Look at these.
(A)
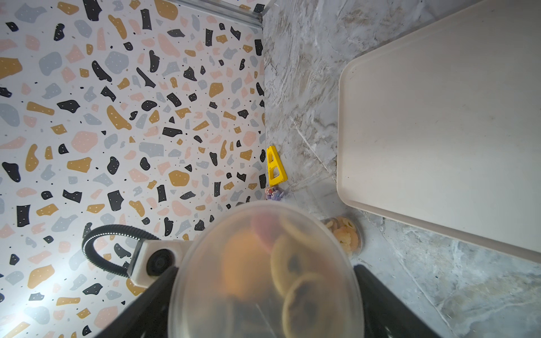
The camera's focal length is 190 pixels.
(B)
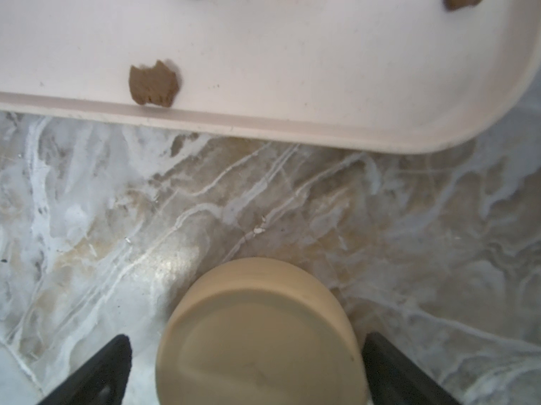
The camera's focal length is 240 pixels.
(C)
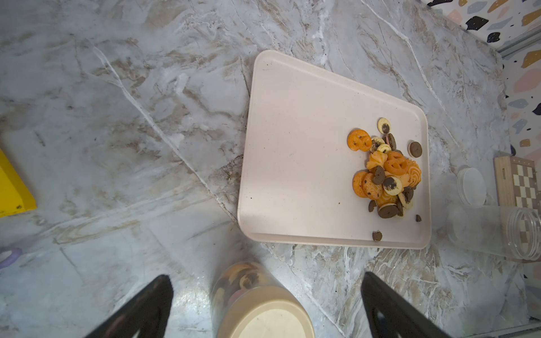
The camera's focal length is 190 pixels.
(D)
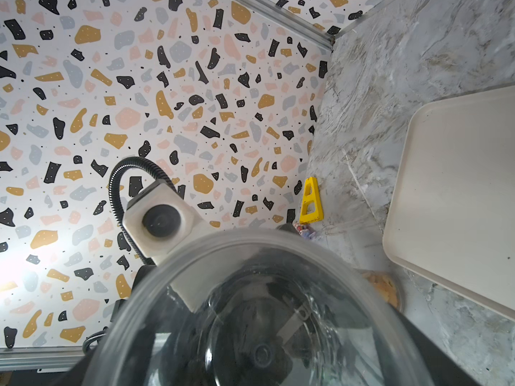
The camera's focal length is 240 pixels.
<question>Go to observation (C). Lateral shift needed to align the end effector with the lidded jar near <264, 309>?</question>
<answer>0.3cm left</answer>
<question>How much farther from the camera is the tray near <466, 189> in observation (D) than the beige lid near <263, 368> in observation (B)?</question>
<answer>26.2cm</answer>
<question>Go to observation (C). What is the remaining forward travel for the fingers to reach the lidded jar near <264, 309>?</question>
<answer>approx. 2.6cm</answer>
